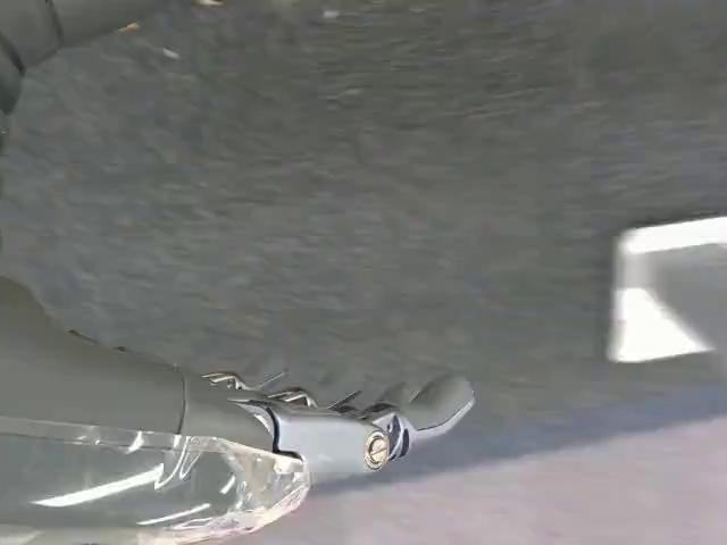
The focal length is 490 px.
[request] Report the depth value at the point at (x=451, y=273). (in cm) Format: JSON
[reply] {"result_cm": 112.0}
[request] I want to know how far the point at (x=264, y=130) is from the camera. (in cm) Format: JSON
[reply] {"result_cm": 96.1}
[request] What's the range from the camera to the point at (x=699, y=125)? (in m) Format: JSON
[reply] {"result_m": 1.113}
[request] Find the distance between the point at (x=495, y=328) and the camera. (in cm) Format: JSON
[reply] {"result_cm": 118.3}
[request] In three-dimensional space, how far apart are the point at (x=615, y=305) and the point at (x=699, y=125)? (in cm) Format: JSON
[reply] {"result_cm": 43.1}
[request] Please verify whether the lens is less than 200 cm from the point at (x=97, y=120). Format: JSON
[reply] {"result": true}
